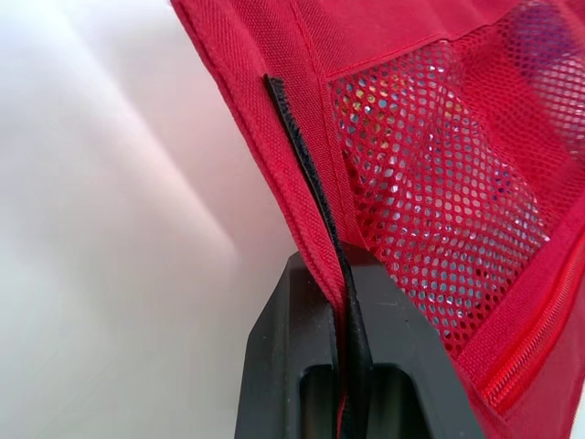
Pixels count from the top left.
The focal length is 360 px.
(1) Pick the farther one: the black strap seen at <306, 174> or the point at <531, 204>.
Solution: The point at <531, 204>.
(2) How far into the scene is the point at <347, 141>, counting from the camera?
Solution: 10.1 centimeters.
(3) Is the point at <527, 77> nearer the camera than the point at <466, 199> is?
Solution: No.
(4) ok so the point at <349, 65> and the point at <511, 96>, which one is further away from the camera in this shot
Solution: The point at <511, 96>.
(5) What's the camera depth reading for the point at <559, 304>?
Solution: 12.4 centimeters.
(6) What is the direct line distance between the black strap seen at <306, 174> and the point at <349, 65>?
Solution: 5.1 centimeters.
